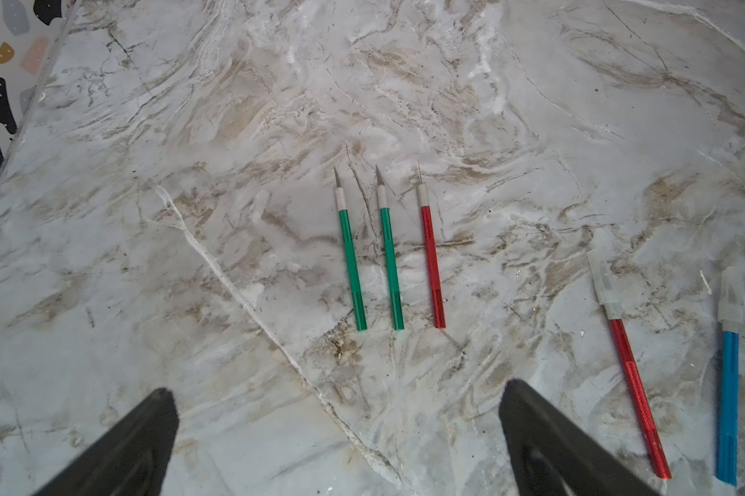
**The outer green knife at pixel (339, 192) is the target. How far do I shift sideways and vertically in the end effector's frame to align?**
right 0.006 m and down 0.023 m

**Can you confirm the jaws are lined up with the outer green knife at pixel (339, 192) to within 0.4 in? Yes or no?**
no

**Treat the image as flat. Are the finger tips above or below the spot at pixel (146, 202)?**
below

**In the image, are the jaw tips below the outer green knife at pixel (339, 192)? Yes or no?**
yes

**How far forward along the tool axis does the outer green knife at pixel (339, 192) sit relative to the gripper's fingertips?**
approx. 0.204 m

